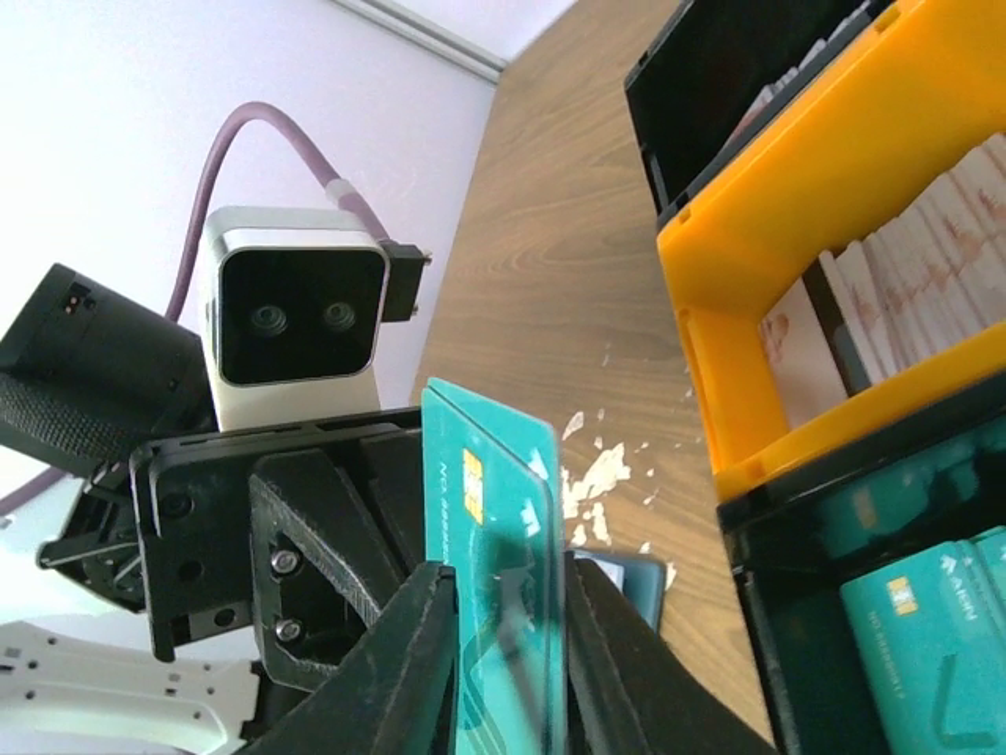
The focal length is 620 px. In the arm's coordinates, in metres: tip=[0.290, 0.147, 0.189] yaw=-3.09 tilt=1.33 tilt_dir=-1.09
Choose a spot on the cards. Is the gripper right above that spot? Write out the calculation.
Cards: pixel (497, 521)
Where the gripper would land: (508, 591)
Gap right in the image ≈ 0.003 m
Gap up in the image ≈ 0.009 m
Image right, in the arm's axes = (cos(yaw), sin(yaw)) = (cos(-3.09), sin(-3.09)) = (-0.999, -0.052)
Image up, in the arm's axes = (-sin(yaw), cos(yaw)) = (0.052, -0.999)
Move = gap right · image right + gap up · image up = 0.003 · (-0.999, -0.052) + 0.009 · (0.052, -0.999) = (-0.003, -0.009) m
Target = tip + move = (0.290, 0.147) + (-0.003, -0.009) = (0.287, 0.138) m
Distance to move = √((-0.003)² + (-0.009)²) = 0.009 m
Lined up (within 0.02 m)? 0.009 < 0.02, so yes
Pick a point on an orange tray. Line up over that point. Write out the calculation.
Orange tray: pixel (739, 315)
Where the gripper would land: (508, 591)
Gap right in the image ≈ -0.050 m, ignoring height (the point only appears right of the landing spot because of the viewpoint)
Gap up in the image ≈ 0.163 m
Image right, in the arm's axes = (cos(yaw), sin(yaw)) = (cos(-3.09), sin(-3.09)) = (-0.999, -0.052)
Image up, in the arm's axes = (-sin(yaw), cos(yaw)) = (0.052, -0.999)
Move = gap right · image right + gap up · image up = -0.050 · (-0.999, -0.052) + 0.163 · (0.052, -0.999) = (0.058, -0.160) m
Target = tip + move = (0.290, 0.147) + (0.058, -0.160) = (0.348, -0.013) m
Distance to move = √(0.058² + (-0.160)²) = 0.170 m
Lined up before the move (within 0.02 m)? 0.170 ≥ 0.02, so no
